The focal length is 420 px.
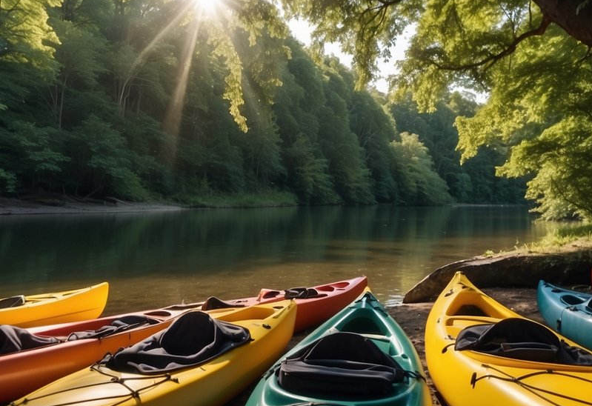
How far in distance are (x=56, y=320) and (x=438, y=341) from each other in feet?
15.5

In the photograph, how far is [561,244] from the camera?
28.1ft

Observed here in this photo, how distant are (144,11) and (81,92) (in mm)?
11647

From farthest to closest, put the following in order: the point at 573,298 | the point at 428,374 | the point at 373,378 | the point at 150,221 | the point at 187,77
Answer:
the point at 187,77 → the point at 150,221 → the point at 573,298 → the point at 428,374 → the point at 373,378

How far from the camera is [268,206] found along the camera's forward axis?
37.3m

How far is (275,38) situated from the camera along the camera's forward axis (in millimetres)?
11252

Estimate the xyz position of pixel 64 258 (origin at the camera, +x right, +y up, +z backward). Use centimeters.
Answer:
(-569, -139, -1075)

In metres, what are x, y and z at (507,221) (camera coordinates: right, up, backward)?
(13.97, -1.26, -27.10)

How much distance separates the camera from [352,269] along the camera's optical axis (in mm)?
10372

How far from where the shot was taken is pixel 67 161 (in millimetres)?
24397

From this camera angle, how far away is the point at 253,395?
2.75 metres

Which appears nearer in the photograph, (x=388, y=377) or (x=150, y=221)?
(x=388, y=377)

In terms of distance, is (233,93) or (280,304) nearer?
(280,304)

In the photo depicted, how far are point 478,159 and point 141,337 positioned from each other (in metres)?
74.0

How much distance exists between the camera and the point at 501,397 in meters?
2.52

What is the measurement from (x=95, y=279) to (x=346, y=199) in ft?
130

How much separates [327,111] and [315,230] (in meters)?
30.3

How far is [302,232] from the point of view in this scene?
724 inches

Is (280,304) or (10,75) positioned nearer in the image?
(280,304)

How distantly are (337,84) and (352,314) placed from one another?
49.5 metres

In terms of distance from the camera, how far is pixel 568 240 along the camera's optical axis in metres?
9.13

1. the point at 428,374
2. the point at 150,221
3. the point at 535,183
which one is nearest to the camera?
the point at 428,374

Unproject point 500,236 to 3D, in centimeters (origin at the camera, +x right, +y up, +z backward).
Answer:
(880, -146, -1765)
